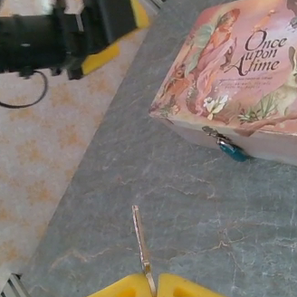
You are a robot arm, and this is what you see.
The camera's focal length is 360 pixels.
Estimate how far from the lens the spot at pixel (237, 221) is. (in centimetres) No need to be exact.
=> 40 centimetres
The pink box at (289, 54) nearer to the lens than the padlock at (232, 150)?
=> yes
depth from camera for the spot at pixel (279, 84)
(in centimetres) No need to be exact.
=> 34 centimetres
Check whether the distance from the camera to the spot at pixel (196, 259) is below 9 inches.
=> no
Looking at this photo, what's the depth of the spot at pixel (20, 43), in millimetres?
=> 355 millimetres
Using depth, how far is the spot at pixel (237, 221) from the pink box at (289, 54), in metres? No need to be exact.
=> 0.19 metres
